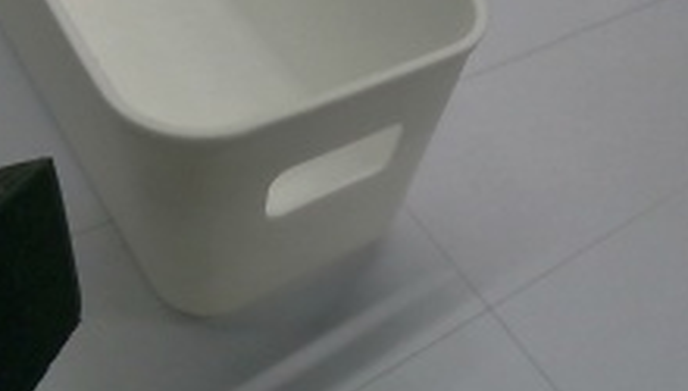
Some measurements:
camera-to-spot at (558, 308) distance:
23.4 centimetres
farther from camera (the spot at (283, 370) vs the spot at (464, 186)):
the spot at (464, 186)
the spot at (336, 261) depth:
23.4 centimetres
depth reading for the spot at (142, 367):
20.1 centimetres
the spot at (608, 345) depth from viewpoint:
22.7 centimetres
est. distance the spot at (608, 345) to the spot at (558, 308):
2.1 centimetres
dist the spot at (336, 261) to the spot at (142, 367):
7.2 centimetres
